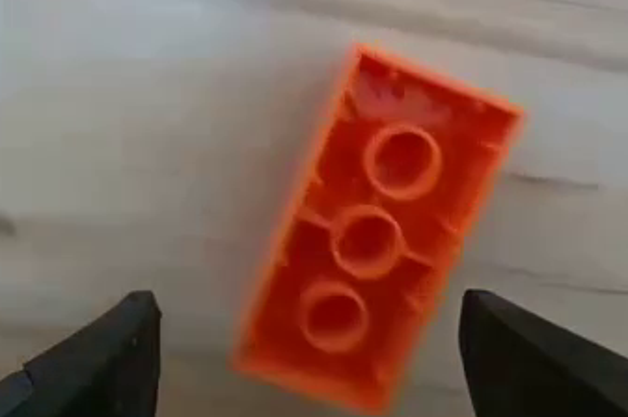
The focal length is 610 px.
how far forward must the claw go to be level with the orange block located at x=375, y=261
0.7 centimeters.

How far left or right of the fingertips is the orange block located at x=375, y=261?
Right: 1.3 centimeters.

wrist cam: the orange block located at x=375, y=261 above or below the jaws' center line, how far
Up: 0.9 centimeters.

